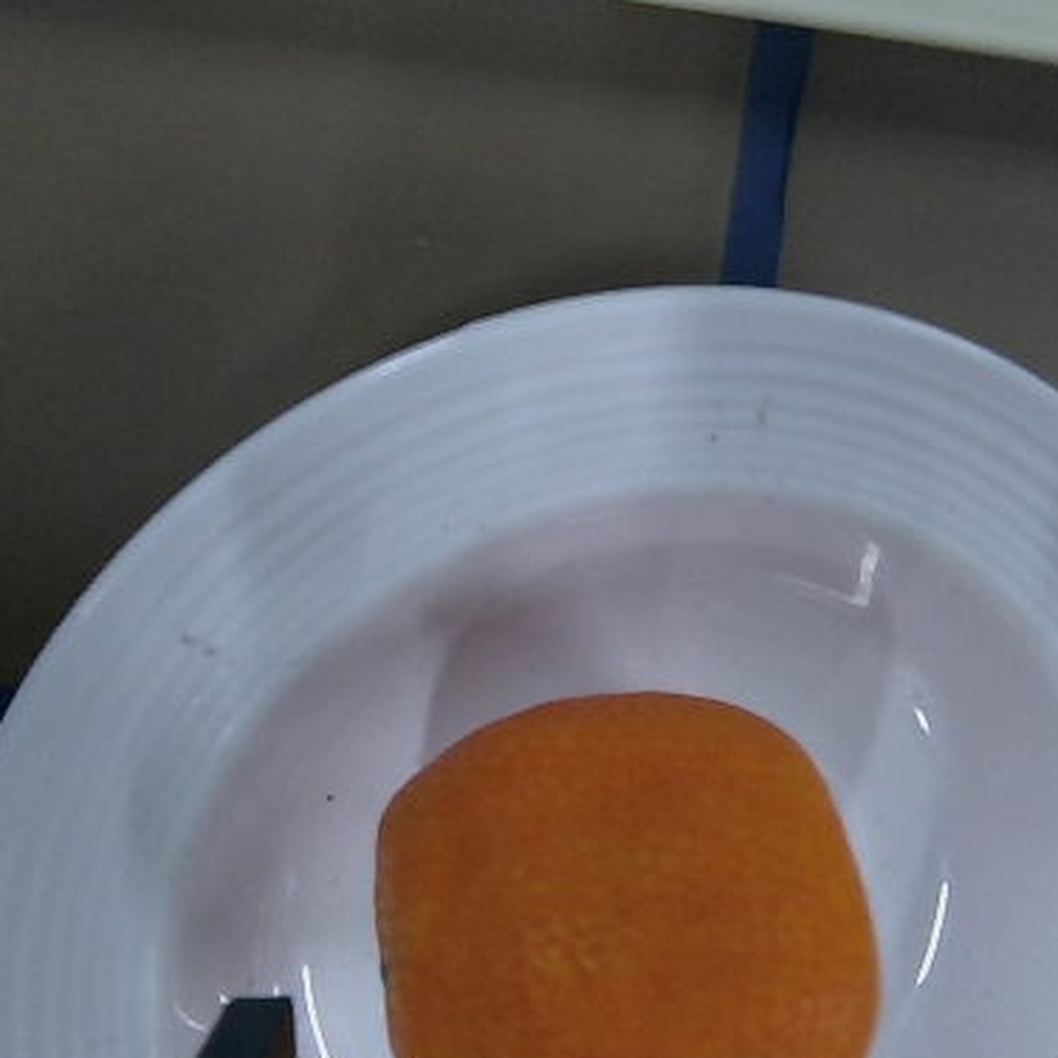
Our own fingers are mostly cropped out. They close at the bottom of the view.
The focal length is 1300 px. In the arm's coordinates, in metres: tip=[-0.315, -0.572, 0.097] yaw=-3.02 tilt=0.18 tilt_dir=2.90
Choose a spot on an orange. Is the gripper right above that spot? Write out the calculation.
Orange: at (622, 918)
Spot straight below the gripper: (633, 925)
Gap right in the picture ≈ -0.001 m
Gap up in the picture ≈ 0.000 m
Picture right, in the arm's axes = (cos(yaw), sin(yaw)) = (cos(-3.02), sin(-3.02)) = (-0.993, -0.121)
Picture up, in the arm's axes = (-sin(yaw), cos(yaw)) = (0.121, -0.993)
Move = gap right × picture right + gap up × picture up = -0.001 × (-0.993, -0.121) + 0.000 × (0.121, -0.993) = (0.001, 0.000) m
Target = tip + move = (-0.315, -0.572) + (0.001, 0.000) = (-0.314, -0.572) m
Length of the move = √(0.001² + 0.000²) = 0.001 m
Lined up (within 0.02 m)? 0.001 < 0.02, so yes
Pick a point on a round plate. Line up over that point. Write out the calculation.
Round plate: at (797, 509)
Spot straight below the gripper: (633, 925)
Gap right in the picture ≈ 0.036 m
Gap up in the picture ≈ 0.055 m
Picture right, in the arm's axes = (cos(yaw), sin(yaw)) = (cos(-3.02), sin(-3.02)) = (-0.993, -0.121)
Picture up, in the arm's axes = (-sin(yaw), cos(yaw)) = (0.121, -0.993)
Move = gap right × picture right + gap up × picture up = 0.036 × (-0.993, -0.121) + 0.055 × (0.121, -0.993) = (-0.029, -0.059) m
Target = tip + move = (-0.315, -0.572) + (-0.029, -0.059) = (-0.344, -0.631) m
Length of the move = √((-0.029)² + (-0.059)²) = 0.066 m
Lined up before the move (within 0.02 m)? 0.066 ≥ 0.02, so no
